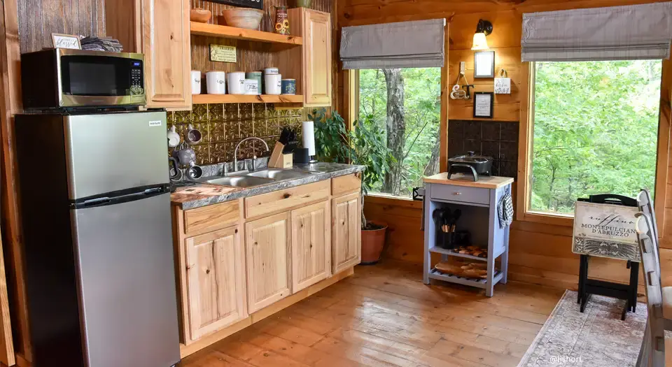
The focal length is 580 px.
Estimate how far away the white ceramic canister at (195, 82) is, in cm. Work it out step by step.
Edge pixels: (195, 70), (195, 94)
Real span ≈ 14.3 cm
Span in pixels = 94 - 70 = 24 px
Depth = focal length * real span / span in pixels = 580 * 14.3 / 24 = 345.6 cm
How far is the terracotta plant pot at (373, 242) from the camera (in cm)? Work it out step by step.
Edge pixels: (373, 222), (368, 264)
Real span ≈ 34.1 cm
Span in pixels = sqrt((373 - 368)^2 + (264 - 222)^2) = 42 px
Depth = focal length * real span / span in pixels = 580 * 34.1 / 42 = 470.9 cm
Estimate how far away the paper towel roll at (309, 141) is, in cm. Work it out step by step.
Edge pixels: (307, 120), (309, 156)
Real span ≈ 26.7 cm
Span in pixels = sqrt((309 - 307)^2 + (156 - 120)^2) = 36 px
Depth = focal length * real span / span in pixels = 580 * 26.7 / 36 = 430.2 cm
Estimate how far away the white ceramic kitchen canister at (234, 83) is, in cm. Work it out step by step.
Edge pixels: (236, 71), (236, 94)
Real span ≈ 14.2 cm
Span in pixels = 94 - 71 = 23 px
Depth = focal length * real span / span in pixels = 580 * 14.2 / 23 = 358.1 cm
